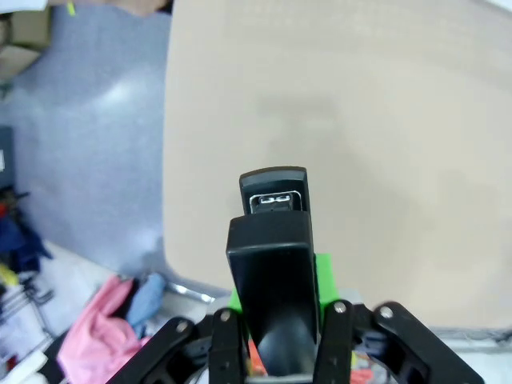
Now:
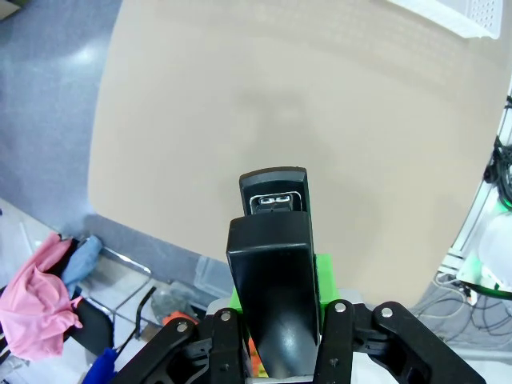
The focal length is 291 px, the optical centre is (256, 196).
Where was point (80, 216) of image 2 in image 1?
[138, 254]
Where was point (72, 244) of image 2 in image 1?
[134, 284]
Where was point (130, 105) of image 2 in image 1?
[205, 150]
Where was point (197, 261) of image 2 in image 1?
hidden
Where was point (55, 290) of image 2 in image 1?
[121, 333]
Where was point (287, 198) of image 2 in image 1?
moved
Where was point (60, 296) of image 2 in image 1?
[127, 338]
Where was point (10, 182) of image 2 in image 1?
[59, 227]
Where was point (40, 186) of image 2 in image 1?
[92, 228]
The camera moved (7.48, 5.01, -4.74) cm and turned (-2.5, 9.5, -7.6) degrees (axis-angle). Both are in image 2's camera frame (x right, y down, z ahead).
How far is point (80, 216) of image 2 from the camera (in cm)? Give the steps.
Match in image 1: (138, 254)
Lens distortion: too large to triangulate
Estimated depth ≈ 159.0 cm
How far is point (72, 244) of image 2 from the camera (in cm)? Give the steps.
Match in image 1: (134, 284)
Lens distortion: too large to triangulate
Estimated depth ≈ 154.0 cm
